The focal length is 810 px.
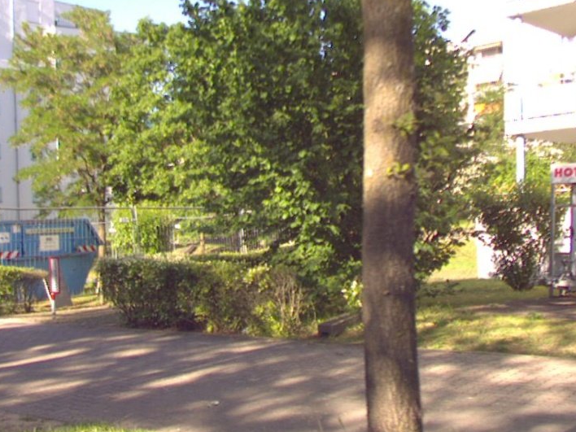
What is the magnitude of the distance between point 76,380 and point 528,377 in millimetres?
4336

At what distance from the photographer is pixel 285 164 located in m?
10.4

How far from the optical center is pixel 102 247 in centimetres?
1965

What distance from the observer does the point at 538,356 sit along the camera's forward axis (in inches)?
334

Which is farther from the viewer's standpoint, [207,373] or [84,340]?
[84,340]

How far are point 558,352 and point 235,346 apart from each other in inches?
139

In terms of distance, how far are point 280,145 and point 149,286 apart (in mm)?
2786

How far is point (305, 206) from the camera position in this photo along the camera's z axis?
10.9 m

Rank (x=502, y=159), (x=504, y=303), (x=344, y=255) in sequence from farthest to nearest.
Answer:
1. (x=504, y=303)
2. (x=344, y=255)
3. (x=502, y=159)

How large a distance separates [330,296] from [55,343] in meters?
3.73

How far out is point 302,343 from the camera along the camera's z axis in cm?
957

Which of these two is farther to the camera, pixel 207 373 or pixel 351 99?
pixel 351 99

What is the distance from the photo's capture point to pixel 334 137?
37.8ft

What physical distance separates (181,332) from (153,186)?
2131 cm

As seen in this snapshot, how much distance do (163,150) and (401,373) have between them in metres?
25.9

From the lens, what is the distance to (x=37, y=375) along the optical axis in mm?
8342

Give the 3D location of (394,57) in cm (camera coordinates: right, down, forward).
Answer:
(46, -66, 360)

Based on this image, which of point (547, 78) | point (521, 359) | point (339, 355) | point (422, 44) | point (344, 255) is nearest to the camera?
point (422, 44)

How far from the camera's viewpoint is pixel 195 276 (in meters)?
10.8

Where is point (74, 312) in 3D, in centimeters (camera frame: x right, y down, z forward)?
(-403, 177, 1498)

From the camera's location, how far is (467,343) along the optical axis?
914cm

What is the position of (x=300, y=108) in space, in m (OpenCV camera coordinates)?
(0.14, -1.32, 10.50)

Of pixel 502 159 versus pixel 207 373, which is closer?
pixel 207 373
